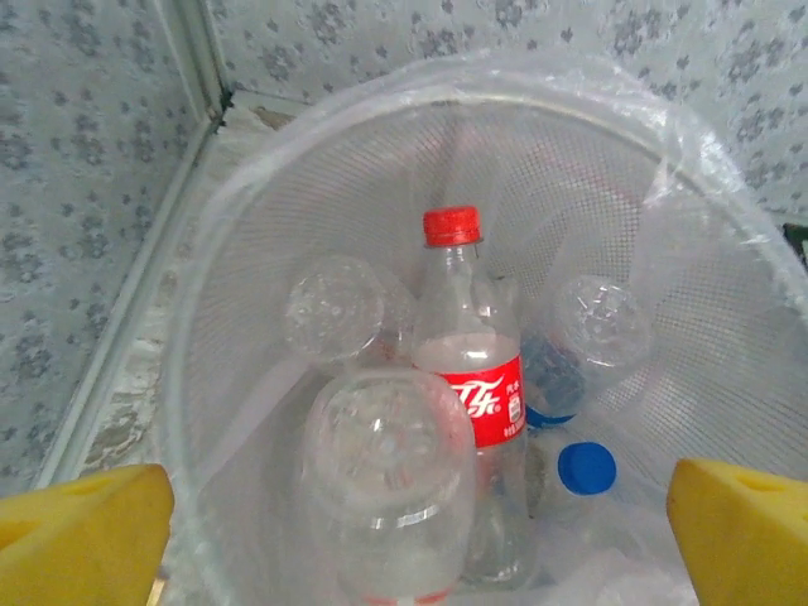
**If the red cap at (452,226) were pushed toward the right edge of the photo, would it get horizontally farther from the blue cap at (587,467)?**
no

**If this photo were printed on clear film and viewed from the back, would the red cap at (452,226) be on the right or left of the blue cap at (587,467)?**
right

